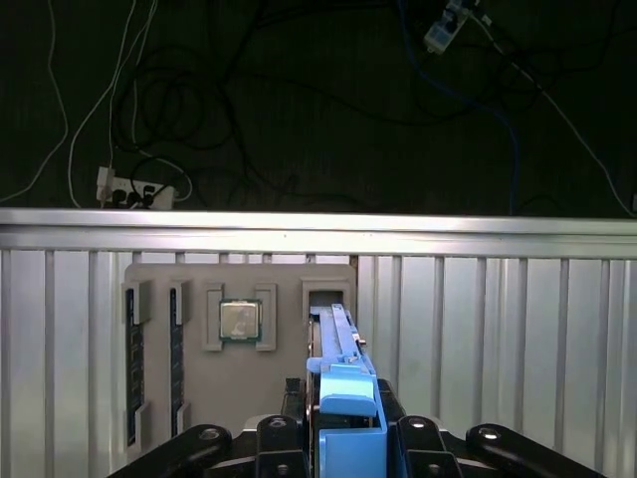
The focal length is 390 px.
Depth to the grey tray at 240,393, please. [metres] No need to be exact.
0.35 m
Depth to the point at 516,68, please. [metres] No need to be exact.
1.19 m
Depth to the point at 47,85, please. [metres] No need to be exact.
1.18 m
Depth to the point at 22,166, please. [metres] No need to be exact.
1.18 m
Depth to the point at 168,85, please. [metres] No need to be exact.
1.18 m
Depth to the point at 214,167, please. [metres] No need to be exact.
1.18 m
